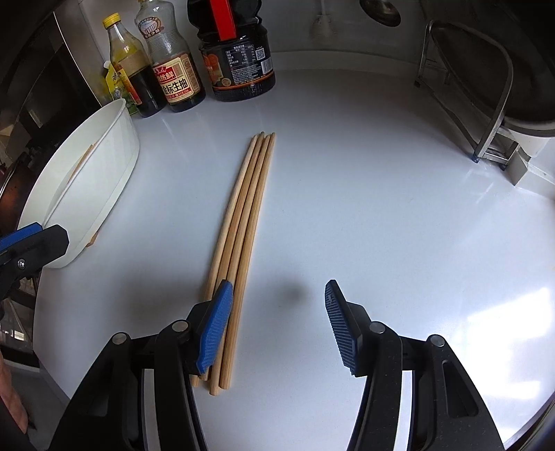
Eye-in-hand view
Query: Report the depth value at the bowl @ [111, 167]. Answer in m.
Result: About 0.17 m from the camera.
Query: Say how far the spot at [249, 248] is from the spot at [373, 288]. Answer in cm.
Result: Approximately 9 cm.
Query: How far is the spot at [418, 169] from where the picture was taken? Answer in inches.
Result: It's 7 in away.
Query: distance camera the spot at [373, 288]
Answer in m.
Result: It's roughly 0.13 m from the lens.
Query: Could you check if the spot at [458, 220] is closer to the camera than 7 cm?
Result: no
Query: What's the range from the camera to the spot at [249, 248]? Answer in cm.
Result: 16 cm from the camera.
